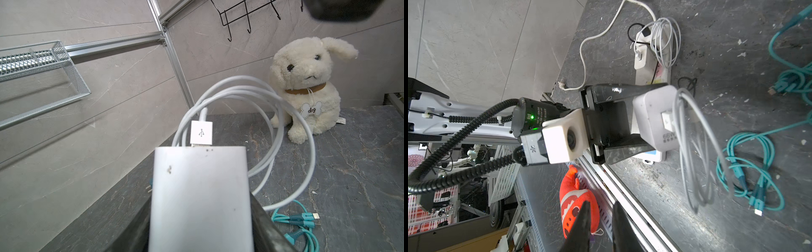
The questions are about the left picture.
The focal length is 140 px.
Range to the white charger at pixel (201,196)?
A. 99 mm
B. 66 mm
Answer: B. 66 mm
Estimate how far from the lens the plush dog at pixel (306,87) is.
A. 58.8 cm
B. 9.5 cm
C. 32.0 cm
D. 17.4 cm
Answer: C. 32.0 cm
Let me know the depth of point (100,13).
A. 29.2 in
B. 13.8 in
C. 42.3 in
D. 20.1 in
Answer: D. 20.1 in
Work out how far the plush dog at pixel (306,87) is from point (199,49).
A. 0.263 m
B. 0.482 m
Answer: B. 0.482 m
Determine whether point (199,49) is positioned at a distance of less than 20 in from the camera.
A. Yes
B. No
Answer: B. No
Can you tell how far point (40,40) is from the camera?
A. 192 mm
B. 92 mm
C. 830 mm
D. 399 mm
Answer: D. 399 mm
